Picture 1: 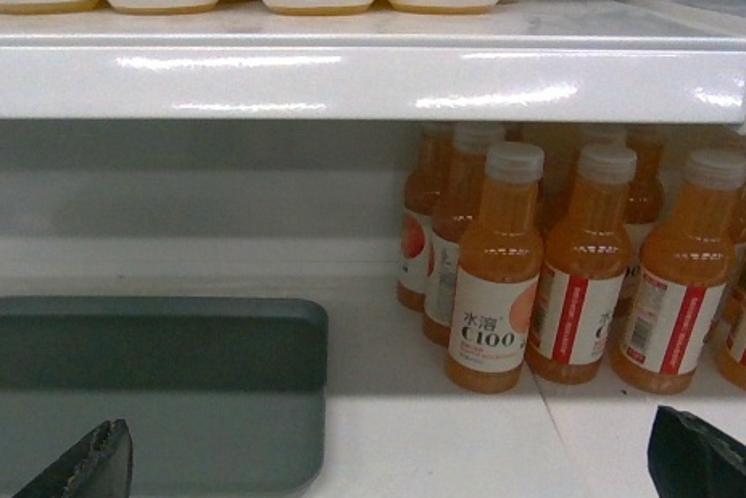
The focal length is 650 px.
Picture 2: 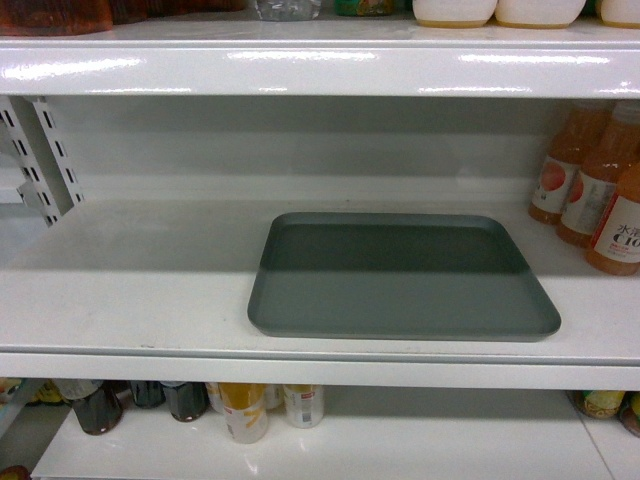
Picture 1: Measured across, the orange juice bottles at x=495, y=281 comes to 5.8 cm.
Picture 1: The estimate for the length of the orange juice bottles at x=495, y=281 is 19.8 cm.
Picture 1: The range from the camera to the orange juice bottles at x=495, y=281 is 47.5 cm.
